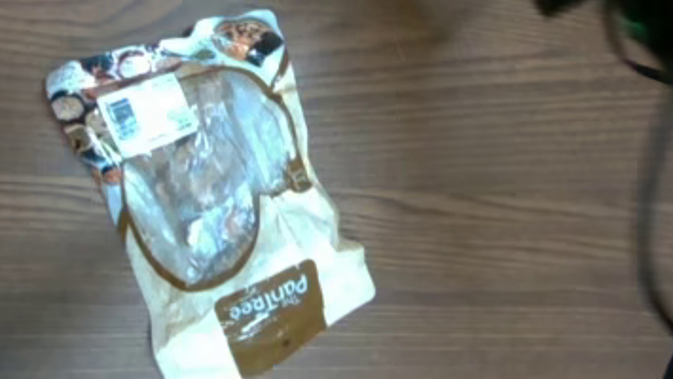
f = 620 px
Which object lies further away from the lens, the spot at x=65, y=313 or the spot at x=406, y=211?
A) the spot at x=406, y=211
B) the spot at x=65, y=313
A
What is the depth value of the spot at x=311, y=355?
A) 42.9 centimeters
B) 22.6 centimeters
A
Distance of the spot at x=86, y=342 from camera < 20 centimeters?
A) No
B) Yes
A
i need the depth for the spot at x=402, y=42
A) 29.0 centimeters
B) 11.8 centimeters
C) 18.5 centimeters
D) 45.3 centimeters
D
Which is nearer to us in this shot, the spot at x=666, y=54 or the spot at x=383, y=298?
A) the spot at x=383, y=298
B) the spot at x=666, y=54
B
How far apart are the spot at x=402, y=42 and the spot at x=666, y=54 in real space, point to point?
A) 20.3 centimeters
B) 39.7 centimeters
A
